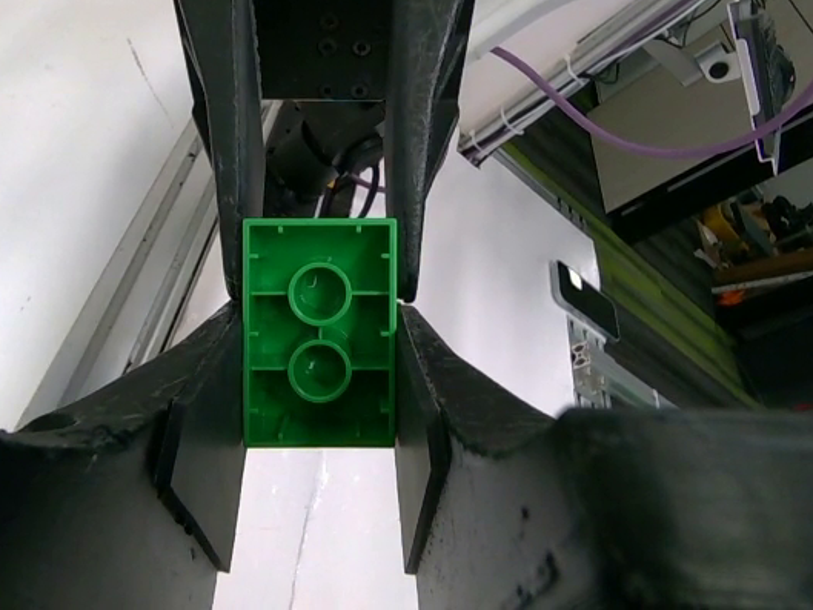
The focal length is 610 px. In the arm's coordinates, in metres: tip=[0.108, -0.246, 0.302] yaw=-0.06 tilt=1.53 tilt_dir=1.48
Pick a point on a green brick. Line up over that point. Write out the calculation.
Green brick: at (320, 275)
Spot straight below the gripper: (321, 314)
Error right in the image: about -0.013 m
Error up in the image: about -0.003 m
Image right, in the arm's axes = (cos(yaw), sin(yaw)) = (cos(-0.06), sin(-0.06)) = (0.998, -0.060)
Image up, in the arm's axes = (-sin(yaw), cos(yaw)) = (0.060, 0.998)
Move = error right * image right + error up * image up = -0.013 * (0.998, -0.060) + (-0.003) * (0.060, 0.998) = (-0.013, -0.002) m
New position = tip + move = (0.108, -0.246) + (-0.013, -0.002) = (0.095, -0.248) m
Distance to move = sqrt((-0.013)^2 + (-0.002)^2) = 0.013 m
Lined up already (within 0.02 m)? 0.013 < 0.02, so yes
